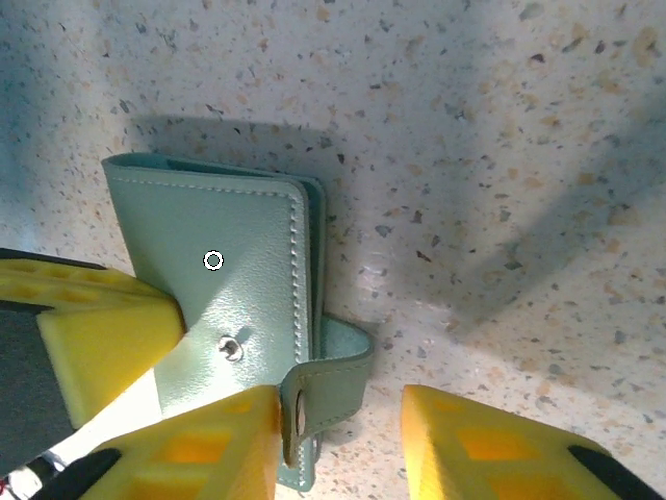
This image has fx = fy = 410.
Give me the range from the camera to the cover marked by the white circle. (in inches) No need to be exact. Roughly 5 inches
